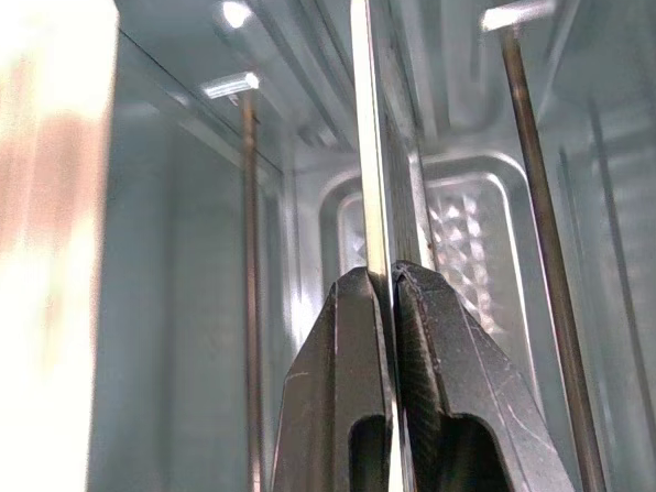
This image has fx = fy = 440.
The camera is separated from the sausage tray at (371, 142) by 9.1 cm.
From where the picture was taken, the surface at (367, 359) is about 6.3 cm away.
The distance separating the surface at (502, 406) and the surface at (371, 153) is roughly 5.4 cm.
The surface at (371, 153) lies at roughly 9.1 cm from the camera.
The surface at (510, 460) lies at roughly 5.3 cm from the camera.
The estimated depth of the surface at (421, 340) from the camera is 6.9 cm.
